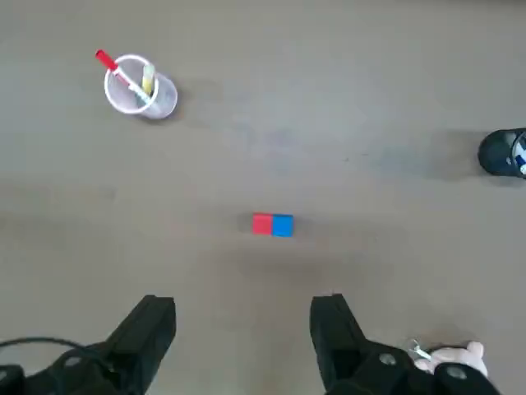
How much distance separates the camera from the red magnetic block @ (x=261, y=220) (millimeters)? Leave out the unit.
577

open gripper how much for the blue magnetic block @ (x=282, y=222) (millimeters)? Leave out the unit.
37

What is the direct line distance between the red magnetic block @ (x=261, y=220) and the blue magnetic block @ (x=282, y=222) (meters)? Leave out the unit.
0.037

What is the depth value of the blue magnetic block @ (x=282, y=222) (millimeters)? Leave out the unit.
576

